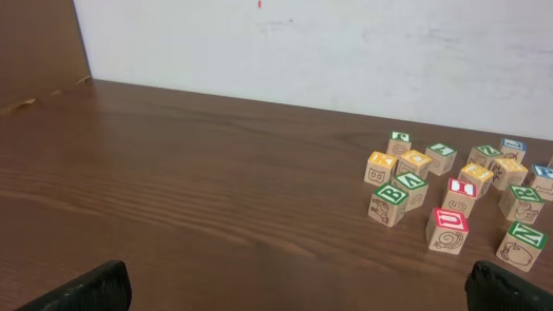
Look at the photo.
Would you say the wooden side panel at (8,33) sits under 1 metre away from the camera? yes
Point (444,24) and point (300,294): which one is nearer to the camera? point (300,294)
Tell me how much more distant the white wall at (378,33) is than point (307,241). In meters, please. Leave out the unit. 0.205
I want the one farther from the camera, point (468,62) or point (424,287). point (468,62)
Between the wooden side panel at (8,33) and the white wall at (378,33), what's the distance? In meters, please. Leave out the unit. 0.574
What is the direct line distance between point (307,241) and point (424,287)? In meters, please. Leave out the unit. 0.113
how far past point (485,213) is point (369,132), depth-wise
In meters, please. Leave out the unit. 0.170
